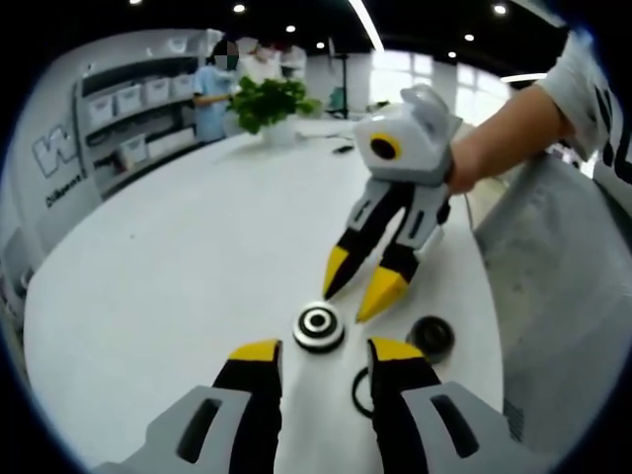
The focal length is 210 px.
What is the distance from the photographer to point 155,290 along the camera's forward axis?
0.195 meters

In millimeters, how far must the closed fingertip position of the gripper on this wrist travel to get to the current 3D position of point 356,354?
52

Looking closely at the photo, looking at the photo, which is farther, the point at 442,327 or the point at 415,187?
the point at 415,187

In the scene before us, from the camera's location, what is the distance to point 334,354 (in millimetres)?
151

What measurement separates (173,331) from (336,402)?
0.165 meters

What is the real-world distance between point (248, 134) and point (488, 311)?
1397 millimetres

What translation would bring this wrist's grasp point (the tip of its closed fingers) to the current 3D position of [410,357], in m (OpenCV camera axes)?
(0.036, -0.007, -0.038)

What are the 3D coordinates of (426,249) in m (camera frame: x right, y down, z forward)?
(0.079, 0.005, 0.146)

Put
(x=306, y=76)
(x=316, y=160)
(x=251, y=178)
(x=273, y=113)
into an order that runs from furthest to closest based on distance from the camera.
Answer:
1. (x=306, y=76)
2. (x=273, y=113)
3. (x=316, y=160)
4. (x=251, y=178)

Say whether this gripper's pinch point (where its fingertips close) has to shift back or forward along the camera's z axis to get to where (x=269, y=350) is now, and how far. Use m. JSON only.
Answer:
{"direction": "back", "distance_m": 0.024}

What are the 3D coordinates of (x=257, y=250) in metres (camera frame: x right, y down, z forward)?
(-0.081, 0.009, 0.256)

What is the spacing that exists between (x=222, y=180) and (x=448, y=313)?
0.537 metres

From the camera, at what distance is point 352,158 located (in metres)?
0.575

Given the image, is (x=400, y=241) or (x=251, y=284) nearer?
(x=400, y=241)

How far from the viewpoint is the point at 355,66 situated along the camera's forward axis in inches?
123.81

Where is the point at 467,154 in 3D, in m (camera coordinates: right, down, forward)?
(0.160, -0.097, 0.176)

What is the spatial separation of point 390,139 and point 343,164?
16.12 inches

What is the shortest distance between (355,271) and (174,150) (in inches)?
95.44

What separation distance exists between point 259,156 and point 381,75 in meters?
4.200

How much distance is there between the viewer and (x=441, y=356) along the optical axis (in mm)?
126

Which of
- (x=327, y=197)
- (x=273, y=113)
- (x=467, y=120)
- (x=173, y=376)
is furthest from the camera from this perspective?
(x=467, y=120)

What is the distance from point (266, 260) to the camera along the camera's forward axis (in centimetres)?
24.1

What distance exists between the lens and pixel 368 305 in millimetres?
151

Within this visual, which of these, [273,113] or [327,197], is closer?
[327,197]

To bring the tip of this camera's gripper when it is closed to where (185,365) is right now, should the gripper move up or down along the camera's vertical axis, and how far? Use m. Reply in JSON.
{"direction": "down", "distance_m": 0.049}

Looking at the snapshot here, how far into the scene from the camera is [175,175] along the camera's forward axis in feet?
1.935

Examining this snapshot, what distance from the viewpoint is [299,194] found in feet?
1.250
